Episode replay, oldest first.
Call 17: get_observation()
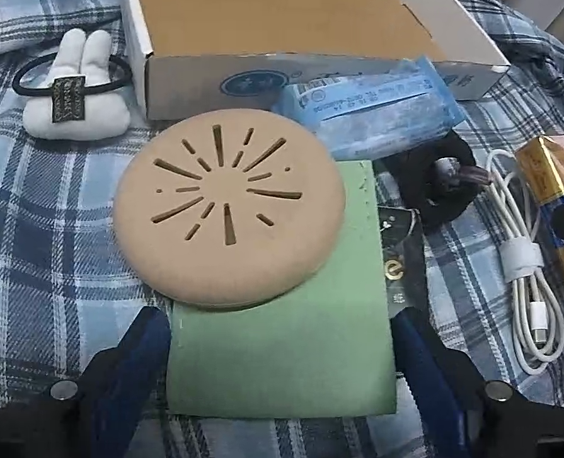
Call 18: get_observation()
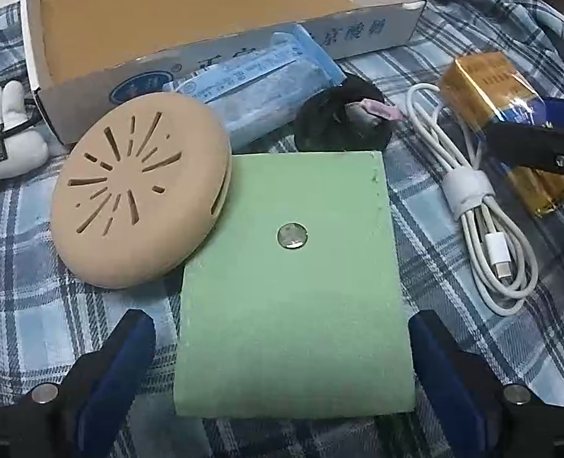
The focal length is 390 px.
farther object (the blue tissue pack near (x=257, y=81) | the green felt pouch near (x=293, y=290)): The blue tissue pack.
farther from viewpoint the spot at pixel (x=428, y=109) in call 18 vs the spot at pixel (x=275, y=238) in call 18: The spot at pixel (x=428, y=109) in call 18.
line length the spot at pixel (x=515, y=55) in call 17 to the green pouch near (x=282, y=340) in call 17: 37.2 cm.
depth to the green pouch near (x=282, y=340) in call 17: 11.5 cm.
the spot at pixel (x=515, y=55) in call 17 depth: 31.2 cm.
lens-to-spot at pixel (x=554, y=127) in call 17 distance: 27.3 cm.
